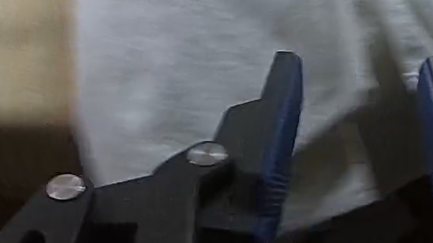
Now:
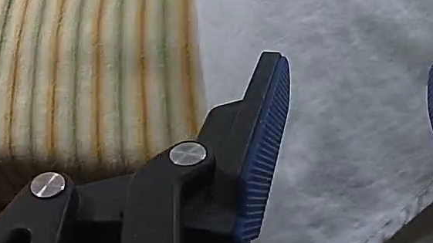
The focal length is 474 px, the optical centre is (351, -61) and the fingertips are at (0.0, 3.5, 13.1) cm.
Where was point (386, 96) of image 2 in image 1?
[235, 50]
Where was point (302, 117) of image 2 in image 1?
[150, 70]
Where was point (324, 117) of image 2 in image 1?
[171, 70]
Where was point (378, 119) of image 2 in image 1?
[226, 73]
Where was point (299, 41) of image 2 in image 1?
[151, 2]
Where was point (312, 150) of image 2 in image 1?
[157, 101]
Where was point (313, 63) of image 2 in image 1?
[163, 21]
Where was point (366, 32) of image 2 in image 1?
out of view
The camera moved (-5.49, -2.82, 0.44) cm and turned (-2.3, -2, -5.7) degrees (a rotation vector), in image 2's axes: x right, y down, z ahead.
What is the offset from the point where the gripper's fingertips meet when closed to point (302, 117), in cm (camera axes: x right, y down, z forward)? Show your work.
Same point in image 1: (150, 70)
Lens distortion: too large to triangulate
Estimated depth: about 15.5 cm
Right of the camera: about -1.7 cm
Down from the camera: about 6.2 cm
Offset = (right, down, depth) - fingertips = (-1.7, 6.2, 15.5) - (0.0, 3.5, 13.1) = (-1.7, 2.7, 2.4) cm
Between the fingers? no
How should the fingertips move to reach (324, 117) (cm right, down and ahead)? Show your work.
Same point in image 1: (171, 70)
Lens distortion: too large to triangulate
Estimated depth: about 15.7 cm
Right of the camera: about -1.0 cm
Down from the camera: about 6.2 cm
Offset = (right, down, depth) - fingertips = (-1.0, 6.2, 15.7) - (0.0, 3.5, 13.1) = (-1.0, 2.7, 2.6) cm
Between the fingers? no
